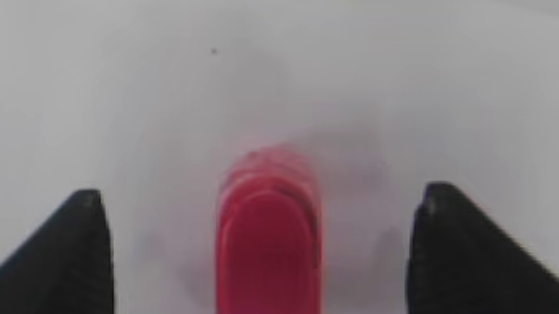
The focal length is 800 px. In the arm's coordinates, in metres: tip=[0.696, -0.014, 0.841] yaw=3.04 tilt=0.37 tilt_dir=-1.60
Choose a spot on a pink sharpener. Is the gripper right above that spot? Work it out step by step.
Pink sharpener: at (270, 275)
Where the gripper would land: (256, 179)
Error right in the image ≈ 0.003 m
Error up in the image ≈ -0.017 m
Image right, in the arm's axes = (cos(yaw), sin(yaw)) = (cos(3.04), sin(3.04)) = (-0.995, 0.101)
Image up, in the arm's axes = (-sin(yaw), cos(yaw)) = (-0.101, -0.995)
Move = error right × image right + error up × image up = 0.003 × (-0.995, 0.101) + (-0.017) × (-0.101, -0.995) = (-0.001, 0.017) m
Goal = tip + move = (0.696, -0.014) + (-0.001, 0.017) = (0.695, 0.003) m
Length of the move = √((-0.001)² + 0.017²) = 0.017 m
Lined up (within 0.02 m)? 0.017 < 0.02, so yes
